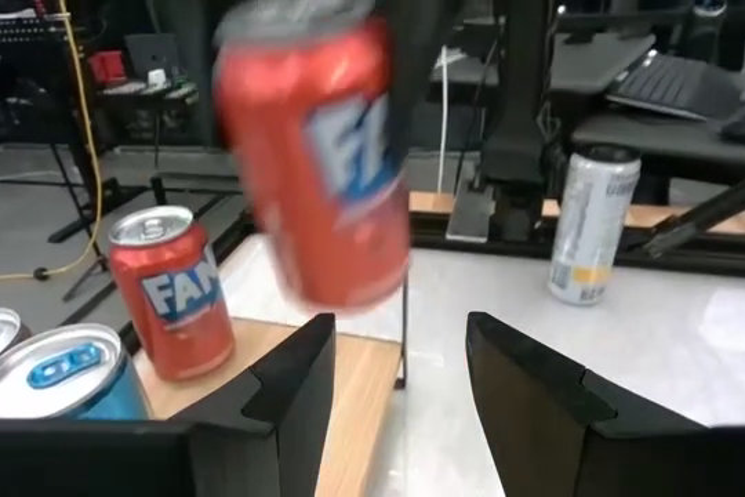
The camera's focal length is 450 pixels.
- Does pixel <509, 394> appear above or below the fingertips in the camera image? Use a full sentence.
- In the camera image, pixel <509, 394> is below the fingertips.
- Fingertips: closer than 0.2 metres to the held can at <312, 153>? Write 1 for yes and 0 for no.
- 1
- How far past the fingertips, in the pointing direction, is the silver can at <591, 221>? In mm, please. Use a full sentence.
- The approach depth from the fingertips to the silver can at <591, 221> is about 292 millimetres.
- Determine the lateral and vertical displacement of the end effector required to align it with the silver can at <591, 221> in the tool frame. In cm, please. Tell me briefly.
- Shift 20.0 centimetres right and 5.5 centimetres down.
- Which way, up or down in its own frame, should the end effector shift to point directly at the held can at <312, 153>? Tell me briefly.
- It's up.
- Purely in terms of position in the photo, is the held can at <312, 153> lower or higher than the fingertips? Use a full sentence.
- The held can at <312, 153> is higher in the photo.
